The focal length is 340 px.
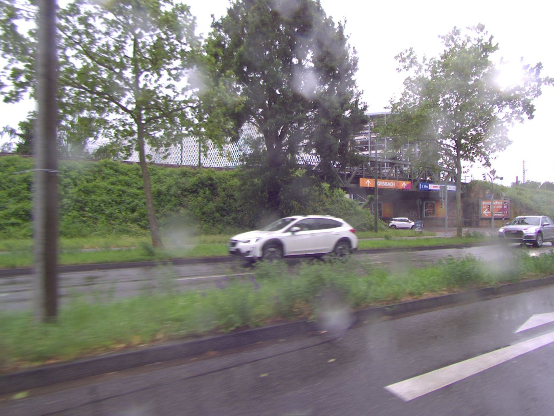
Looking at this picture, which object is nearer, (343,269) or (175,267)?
(343,269)

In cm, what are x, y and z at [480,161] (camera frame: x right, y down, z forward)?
(1527, -340, 2463)

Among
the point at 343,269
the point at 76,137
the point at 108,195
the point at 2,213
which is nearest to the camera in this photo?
the point at 343,269

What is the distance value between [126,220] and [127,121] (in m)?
9.84

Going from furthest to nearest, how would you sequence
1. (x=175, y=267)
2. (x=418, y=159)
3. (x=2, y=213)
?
(x=418, y=159)
(x=2, y=213)
(x=175, y=267)

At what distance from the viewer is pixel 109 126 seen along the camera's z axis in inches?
616

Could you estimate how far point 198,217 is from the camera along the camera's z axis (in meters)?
26.0

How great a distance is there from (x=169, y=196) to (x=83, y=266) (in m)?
17.3

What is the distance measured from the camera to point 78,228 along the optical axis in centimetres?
2134

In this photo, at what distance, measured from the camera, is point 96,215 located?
23475mm

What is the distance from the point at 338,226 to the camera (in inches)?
458

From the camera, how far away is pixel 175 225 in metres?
24.8

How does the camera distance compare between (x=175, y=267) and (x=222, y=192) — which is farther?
(x=222, y=192)

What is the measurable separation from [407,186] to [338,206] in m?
18.2

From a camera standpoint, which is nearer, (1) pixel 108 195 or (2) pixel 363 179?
(1) pixel 108 195

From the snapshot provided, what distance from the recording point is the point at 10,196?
22648mm

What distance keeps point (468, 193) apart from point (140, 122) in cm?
5162

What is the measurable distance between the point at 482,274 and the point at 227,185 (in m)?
25.9

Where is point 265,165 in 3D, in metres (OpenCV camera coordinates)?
(-0.83, -2.93, 24.46)

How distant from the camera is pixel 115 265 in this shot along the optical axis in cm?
1054

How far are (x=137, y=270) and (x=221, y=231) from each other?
13049 mm

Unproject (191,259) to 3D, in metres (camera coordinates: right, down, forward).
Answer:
(-2.81, 1.63, 11.58)

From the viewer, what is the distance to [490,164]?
2268cm
